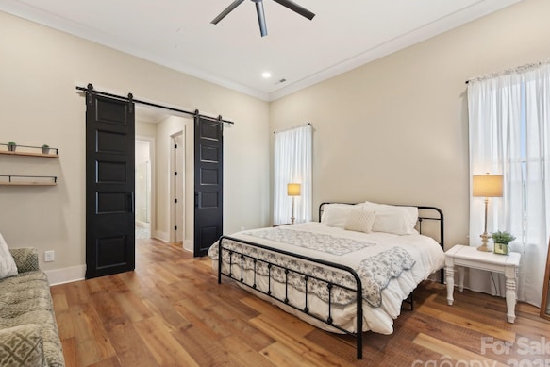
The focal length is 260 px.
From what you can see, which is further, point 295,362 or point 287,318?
point 287,318

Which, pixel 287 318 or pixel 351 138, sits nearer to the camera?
pixel 287 318

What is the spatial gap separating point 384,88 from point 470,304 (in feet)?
9.52

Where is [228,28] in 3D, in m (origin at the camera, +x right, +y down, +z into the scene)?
(-0.59, -1.97, 3.39)

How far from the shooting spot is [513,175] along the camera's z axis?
270cm

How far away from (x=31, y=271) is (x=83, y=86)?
91.6 inches

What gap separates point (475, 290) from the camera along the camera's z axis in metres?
2.93

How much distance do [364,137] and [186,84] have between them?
305 centimetres

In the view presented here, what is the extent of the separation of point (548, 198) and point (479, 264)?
928 mm

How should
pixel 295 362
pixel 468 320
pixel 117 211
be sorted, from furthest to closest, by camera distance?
pixel 117 211 > pixel 468 320 > pixel 295 362

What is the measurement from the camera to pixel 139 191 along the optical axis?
320 inches

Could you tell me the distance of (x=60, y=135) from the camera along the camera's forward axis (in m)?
3.23

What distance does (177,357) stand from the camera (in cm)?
182

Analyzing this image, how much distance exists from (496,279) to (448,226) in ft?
2.29

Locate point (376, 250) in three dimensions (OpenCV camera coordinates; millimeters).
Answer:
(917, 604, 2325)

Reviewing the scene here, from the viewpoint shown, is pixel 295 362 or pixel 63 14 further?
pixel 63 14

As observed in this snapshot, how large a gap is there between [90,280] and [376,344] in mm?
3419

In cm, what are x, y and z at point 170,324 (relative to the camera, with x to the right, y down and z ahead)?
(-92, 123, 226)

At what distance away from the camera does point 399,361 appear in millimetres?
1746

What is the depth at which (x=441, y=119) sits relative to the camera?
3267 mm

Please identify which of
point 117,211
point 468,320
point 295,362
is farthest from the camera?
point 117,211

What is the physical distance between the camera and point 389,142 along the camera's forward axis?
3738 mm

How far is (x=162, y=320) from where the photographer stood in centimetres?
233
